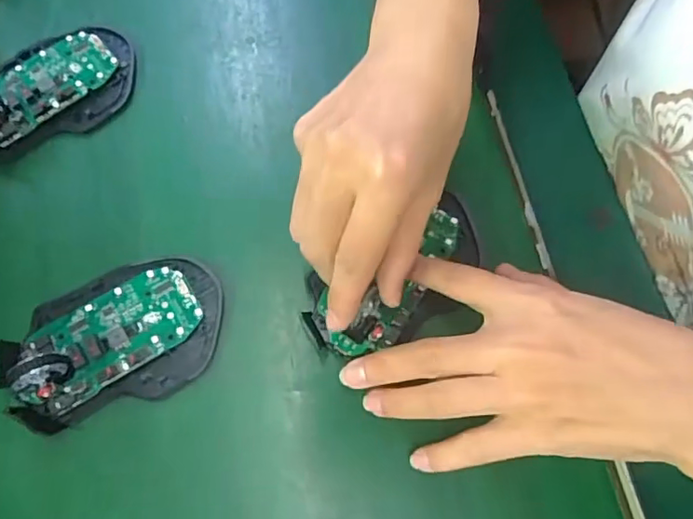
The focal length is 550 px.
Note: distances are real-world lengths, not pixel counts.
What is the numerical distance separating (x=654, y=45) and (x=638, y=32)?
2.2cm

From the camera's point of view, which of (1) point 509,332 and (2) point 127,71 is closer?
(1) point 509,332

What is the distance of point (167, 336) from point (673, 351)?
0.233 m

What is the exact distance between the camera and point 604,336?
226mm

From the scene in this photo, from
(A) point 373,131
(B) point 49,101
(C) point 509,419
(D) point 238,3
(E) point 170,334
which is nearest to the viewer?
(A) point 373,131

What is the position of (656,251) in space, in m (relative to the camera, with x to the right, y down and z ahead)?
(0.168, -0.004, 0.307)

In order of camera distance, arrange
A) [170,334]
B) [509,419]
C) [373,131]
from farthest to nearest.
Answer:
[170,334] → [509,419] → [373,131]

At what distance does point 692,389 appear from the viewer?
0.697ft

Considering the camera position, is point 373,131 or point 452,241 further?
point 452,241

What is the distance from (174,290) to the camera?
0.296m

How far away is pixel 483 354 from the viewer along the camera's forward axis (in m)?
0.240

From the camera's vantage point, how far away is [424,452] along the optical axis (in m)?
0.263

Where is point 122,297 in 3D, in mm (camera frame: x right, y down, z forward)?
(-122, 21, 295)

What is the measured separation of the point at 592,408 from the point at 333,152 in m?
0.145

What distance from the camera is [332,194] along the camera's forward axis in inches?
8.85

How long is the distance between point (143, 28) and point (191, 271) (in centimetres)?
17.6

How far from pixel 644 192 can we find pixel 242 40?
0.260 meters

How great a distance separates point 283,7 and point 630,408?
316 mm

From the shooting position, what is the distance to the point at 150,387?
0.287m

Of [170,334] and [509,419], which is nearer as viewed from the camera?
[509,419]

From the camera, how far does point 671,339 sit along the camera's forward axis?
0.224m

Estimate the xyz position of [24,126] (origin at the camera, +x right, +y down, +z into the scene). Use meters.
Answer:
(-0.194, -0.080, 0.324)

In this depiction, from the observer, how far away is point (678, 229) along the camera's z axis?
10.91 inches
